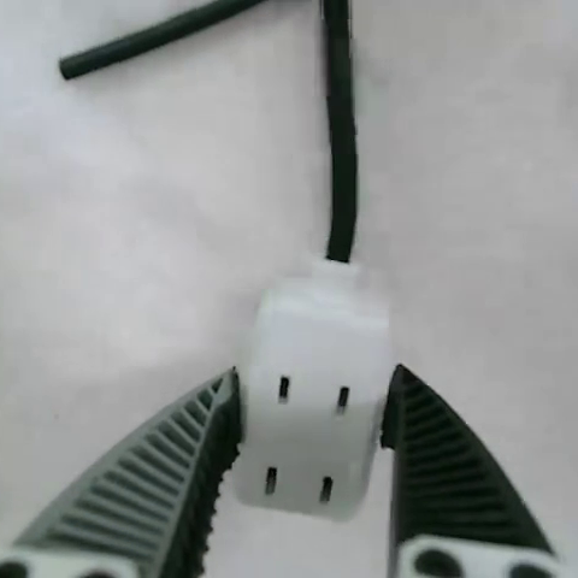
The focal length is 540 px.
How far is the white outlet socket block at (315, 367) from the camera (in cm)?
11.3
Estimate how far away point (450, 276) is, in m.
0.122
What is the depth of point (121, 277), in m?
0.128
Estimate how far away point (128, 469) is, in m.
0.094
